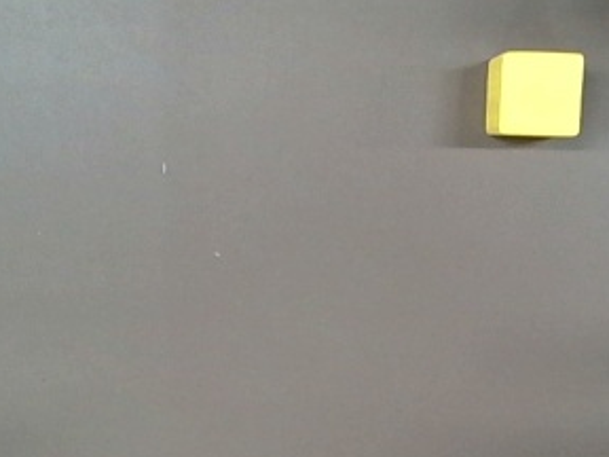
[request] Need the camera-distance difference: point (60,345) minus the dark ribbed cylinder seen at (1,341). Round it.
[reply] not in this picture
